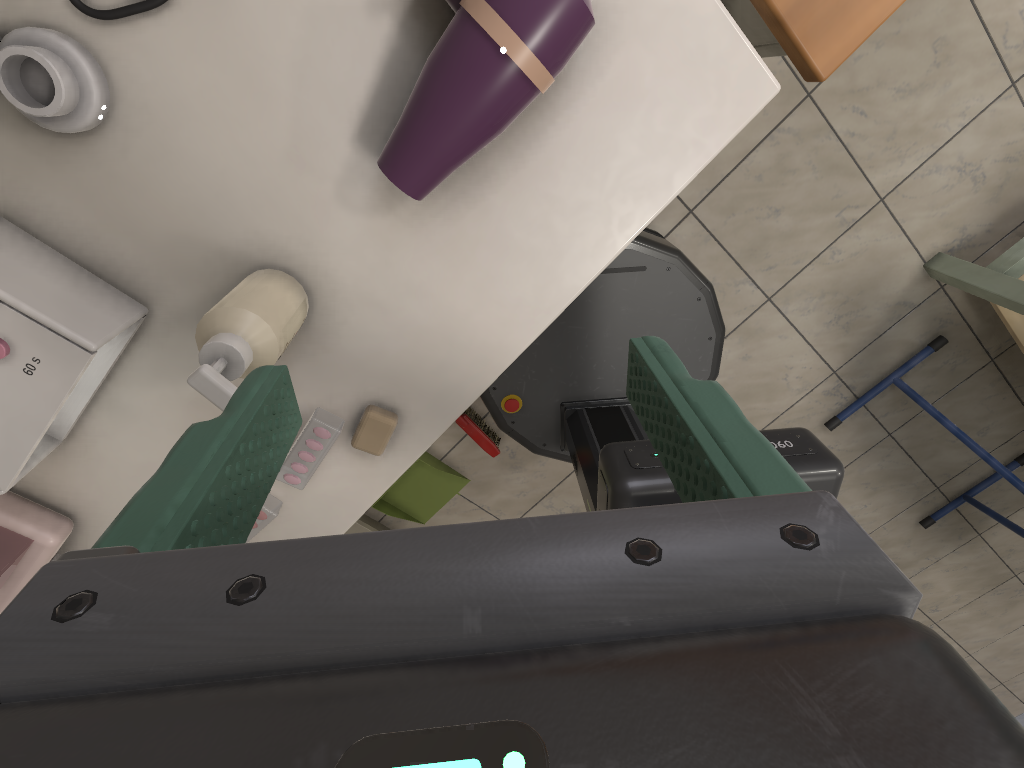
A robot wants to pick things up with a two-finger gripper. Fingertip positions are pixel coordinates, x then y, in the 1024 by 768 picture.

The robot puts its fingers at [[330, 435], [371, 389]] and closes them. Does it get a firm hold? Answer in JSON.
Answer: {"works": false, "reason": "slips"}

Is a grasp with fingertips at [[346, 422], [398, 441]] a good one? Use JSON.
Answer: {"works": true}

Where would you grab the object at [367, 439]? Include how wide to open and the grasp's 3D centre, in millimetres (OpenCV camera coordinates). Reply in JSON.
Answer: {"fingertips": [[349, 416], [400, 435]], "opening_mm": 56, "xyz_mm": [-143, 44, 569]}

